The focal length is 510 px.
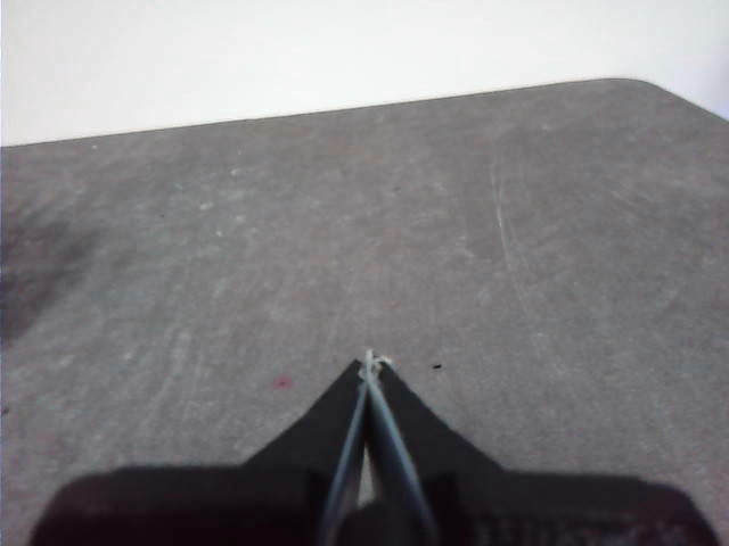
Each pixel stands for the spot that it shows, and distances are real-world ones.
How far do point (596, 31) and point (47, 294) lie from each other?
0.70 metres

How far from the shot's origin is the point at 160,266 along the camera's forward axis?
0.41 meters

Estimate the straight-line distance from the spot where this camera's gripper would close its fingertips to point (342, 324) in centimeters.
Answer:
19.5

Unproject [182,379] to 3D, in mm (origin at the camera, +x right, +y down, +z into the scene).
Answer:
(-111, 63, 299)

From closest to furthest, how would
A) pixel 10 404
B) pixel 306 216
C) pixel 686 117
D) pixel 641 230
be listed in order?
pixel 10 404
pixel 641 230
pixel 306 216
pixel 686 117

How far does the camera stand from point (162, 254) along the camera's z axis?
0.42 meters

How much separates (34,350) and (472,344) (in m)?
0.28

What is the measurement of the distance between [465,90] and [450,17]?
0.10 metres

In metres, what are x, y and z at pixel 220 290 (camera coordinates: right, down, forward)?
(-0.111, 0.014, 0.371)

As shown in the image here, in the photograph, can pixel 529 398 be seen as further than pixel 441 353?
No

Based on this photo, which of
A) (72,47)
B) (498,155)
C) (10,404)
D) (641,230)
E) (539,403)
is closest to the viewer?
(539,403)

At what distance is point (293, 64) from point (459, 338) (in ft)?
1.68

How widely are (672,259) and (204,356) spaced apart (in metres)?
0.32

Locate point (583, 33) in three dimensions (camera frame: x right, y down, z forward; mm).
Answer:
(280, -318, 687)

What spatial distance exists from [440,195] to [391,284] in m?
0.14

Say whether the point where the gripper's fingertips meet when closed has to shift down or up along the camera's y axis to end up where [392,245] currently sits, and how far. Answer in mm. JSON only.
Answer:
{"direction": "up", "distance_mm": 47}

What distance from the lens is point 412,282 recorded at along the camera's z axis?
36.0 centimetres

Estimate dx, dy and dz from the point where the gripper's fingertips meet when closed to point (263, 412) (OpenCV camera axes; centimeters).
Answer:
(-5.8, 4.9, 14.0)

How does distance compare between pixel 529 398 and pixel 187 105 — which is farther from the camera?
pixel 187 105

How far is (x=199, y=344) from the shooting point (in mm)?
324

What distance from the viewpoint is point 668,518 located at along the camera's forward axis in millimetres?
53

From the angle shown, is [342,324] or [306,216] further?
[306,216]

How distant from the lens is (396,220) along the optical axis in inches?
17.22

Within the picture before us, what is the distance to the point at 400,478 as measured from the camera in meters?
0.09

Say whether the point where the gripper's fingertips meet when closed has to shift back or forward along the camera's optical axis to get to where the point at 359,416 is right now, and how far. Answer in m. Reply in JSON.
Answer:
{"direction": "back", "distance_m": 0.029}

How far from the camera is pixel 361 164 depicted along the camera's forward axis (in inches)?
21.53

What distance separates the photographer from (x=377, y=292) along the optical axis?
1.157 ft
